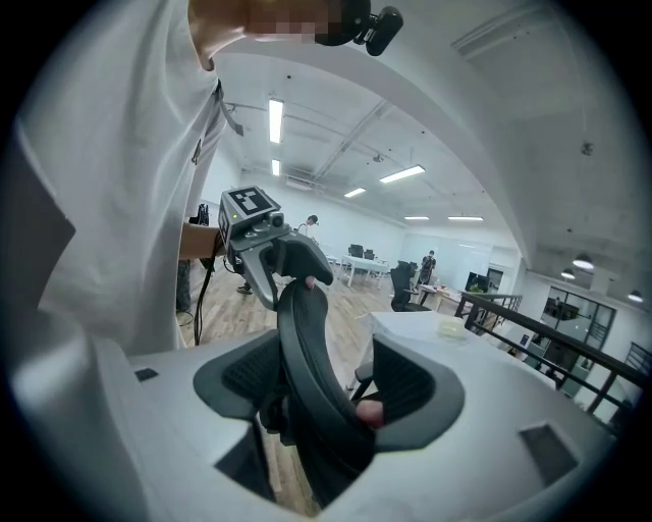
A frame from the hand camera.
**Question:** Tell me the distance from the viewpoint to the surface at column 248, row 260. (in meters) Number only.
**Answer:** 0.184

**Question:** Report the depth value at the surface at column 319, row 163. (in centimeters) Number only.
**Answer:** 396.1

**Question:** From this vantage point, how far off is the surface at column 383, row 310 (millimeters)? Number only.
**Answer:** 2742

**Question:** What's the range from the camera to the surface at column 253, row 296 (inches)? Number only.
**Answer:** 84.8

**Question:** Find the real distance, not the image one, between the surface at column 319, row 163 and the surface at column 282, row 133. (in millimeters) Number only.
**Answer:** 1493

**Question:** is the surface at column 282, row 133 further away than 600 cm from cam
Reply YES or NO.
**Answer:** NO

